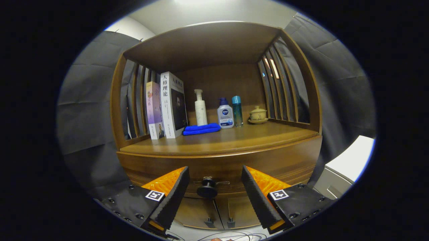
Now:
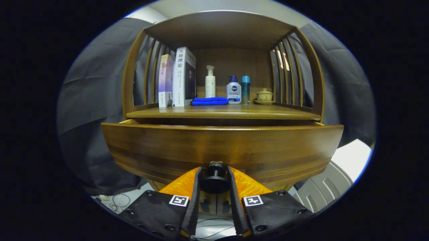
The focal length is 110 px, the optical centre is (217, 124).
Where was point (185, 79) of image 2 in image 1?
[173, 109]
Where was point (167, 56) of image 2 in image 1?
[151, 84]
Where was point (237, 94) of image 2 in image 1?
[229, 117]
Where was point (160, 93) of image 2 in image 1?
[150, 125]
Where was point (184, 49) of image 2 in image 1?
[167, 74]
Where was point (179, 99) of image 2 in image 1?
[169, 131]
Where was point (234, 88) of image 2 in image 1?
[225, 112]
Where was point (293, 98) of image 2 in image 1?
[288, 113]
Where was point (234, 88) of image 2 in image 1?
[225, 111]
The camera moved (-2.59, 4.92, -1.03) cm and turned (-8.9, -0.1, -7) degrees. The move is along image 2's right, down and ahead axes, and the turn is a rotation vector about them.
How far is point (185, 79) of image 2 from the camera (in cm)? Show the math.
Same point in image 1: (173, 109)
Lens distortion: too large to triangulate
Estimated depth ≈ 34.7 cm
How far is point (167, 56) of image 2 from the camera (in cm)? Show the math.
Same point in image 1: (151, 84)
Lens distortion: too large to triangulate
Estimated depth ≈ 29.8 cm
